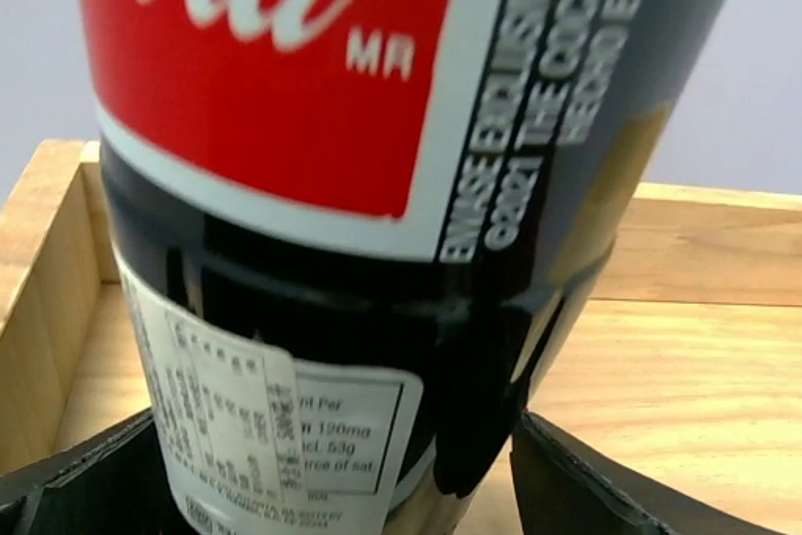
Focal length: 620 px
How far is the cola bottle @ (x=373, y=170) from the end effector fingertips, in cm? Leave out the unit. 10.1
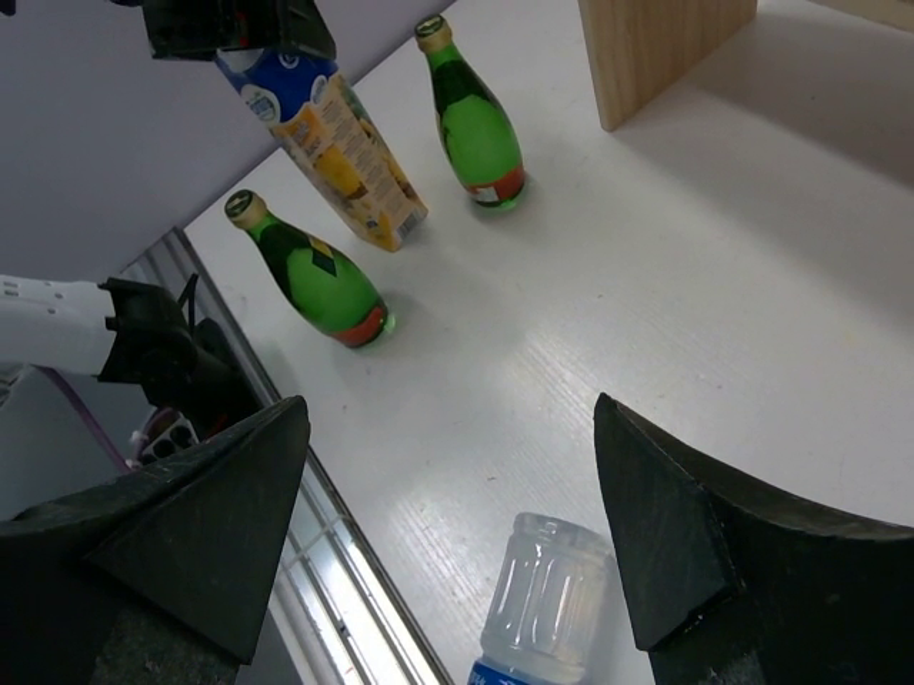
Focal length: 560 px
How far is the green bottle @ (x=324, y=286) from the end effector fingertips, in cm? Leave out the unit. 34.9
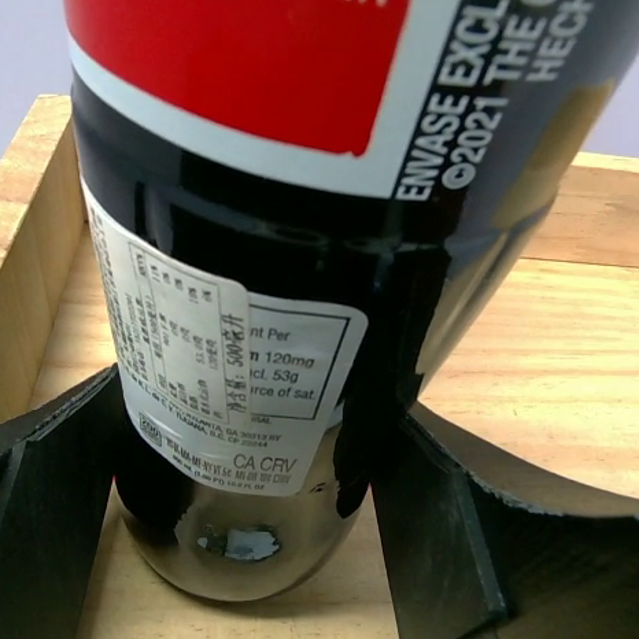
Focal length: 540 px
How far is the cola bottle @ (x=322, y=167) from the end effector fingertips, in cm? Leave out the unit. 10.3
